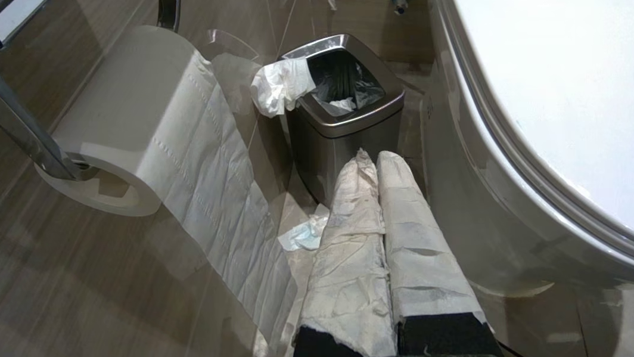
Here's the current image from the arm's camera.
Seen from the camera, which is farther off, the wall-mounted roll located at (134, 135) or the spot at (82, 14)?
the spot at (82, 14)
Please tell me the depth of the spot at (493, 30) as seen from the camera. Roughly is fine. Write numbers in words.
four hundred eighty-three millimetres
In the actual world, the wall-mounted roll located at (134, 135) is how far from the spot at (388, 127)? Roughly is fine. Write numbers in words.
five hundred fifteen millimetres
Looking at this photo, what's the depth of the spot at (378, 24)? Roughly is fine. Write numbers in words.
one thousand sixty-four millimetres
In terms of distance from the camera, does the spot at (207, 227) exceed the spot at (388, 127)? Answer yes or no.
no
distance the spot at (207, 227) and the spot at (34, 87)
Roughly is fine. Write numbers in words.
one hundred thirty-three millimetres
